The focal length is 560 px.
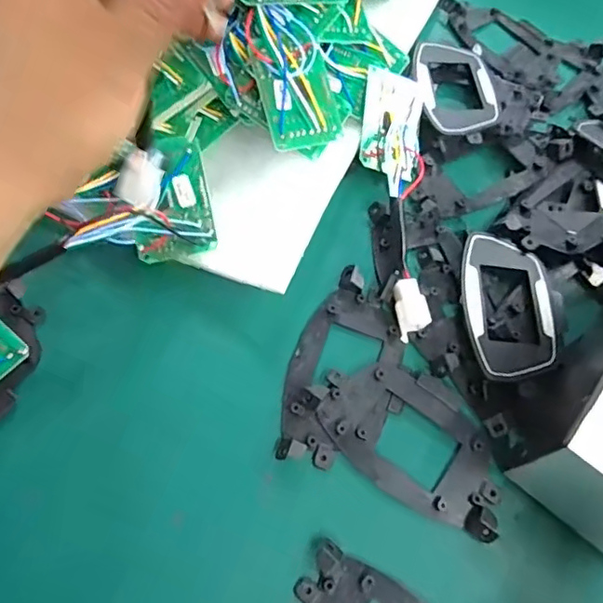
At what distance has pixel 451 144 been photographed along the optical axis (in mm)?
416

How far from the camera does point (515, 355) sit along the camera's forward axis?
1.127 ft

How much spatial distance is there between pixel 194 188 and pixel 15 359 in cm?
14.6

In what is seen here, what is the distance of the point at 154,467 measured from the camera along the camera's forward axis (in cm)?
32.5

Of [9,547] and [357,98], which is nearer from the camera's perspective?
[9,547]

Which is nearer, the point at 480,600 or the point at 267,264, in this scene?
the point at 480,600

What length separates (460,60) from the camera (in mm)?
458

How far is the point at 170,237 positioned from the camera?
0.344 metres

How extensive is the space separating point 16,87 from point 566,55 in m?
0.455

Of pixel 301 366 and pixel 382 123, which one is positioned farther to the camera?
pixel 382 123

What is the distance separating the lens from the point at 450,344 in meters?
0.352

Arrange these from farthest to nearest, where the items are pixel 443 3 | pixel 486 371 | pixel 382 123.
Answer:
pixel 443 3
pixel 382 123
pixel 486 371

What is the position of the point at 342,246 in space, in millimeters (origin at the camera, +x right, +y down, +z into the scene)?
(28, -38, 385)

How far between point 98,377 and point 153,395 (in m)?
0.034

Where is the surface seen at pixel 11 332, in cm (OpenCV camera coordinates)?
(-17.0, 1.8, 33.1)

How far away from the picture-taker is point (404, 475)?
1.047 feet

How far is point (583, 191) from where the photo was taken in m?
0.409

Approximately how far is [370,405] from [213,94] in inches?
9.14

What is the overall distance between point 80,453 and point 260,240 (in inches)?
6.46

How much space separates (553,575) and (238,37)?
0.370 m

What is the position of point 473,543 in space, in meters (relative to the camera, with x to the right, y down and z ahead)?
(0.093, 0.131, 0.305)

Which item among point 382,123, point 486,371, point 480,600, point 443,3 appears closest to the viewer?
point 480,600

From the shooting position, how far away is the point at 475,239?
37.7 centimetres
